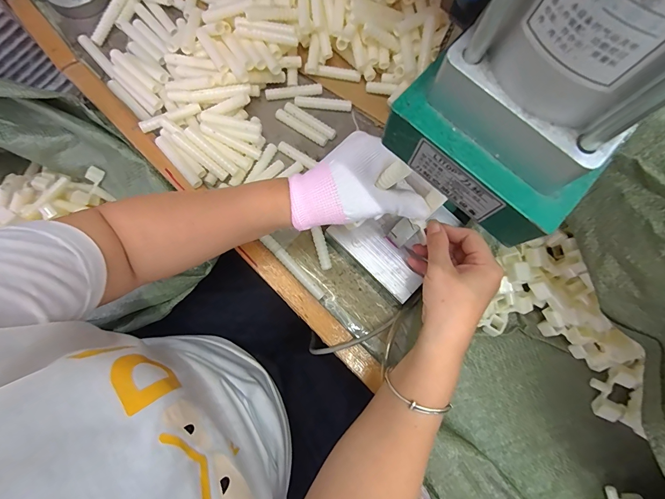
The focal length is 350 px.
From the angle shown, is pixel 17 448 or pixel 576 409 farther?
pixel 576 409

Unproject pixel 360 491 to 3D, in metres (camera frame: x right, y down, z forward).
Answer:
(0.024, 0.211, 0.302)

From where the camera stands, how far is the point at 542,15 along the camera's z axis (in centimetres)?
10.7

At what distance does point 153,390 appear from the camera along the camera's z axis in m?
0.25

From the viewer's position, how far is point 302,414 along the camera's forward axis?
0.51 m

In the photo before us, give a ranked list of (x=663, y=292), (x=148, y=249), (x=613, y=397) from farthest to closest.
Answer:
(x=613, y=397) → (x=148, y=249) → (x=663, y=292)

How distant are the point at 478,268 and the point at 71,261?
0.34 m

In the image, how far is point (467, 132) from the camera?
0.16 m

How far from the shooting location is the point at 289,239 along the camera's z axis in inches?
17.67

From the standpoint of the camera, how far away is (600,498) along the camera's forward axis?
398mm

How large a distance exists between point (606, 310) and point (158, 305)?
19.33 inches

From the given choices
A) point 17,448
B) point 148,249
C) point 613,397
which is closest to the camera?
point 17,448

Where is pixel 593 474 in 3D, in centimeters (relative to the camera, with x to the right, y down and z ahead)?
(30.4, 26.3, 40.8)

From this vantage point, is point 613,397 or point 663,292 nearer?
point 663,292

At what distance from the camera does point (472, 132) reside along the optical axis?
6.26 inches

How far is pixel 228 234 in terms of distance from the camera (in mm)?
328

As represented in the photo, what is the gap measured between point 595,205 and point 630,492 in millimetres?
348

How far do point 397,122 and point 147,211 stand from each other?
261 mm

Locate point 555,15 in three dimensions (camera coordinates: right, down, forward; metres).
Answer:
(0.067, -0.070, 0.104)

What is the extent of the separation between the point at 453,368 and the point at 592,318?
192 mm

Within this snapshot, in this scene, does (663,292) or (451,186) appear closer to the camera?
(451,186)

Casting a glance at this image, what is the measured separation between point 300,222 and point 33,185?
484 mm

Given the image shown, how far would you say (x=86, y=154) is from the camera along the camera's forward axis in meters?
0.54
